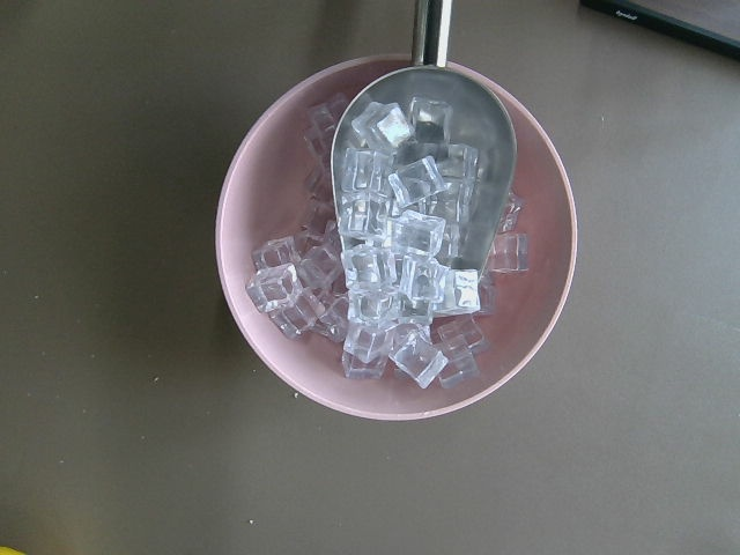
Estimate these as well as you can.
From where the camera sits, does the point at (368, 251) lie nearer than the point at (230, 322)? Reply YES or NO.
YES

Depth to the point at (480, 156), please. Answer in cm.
29.2 cm

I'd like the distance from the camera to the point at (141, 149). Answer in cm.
36.0 cm

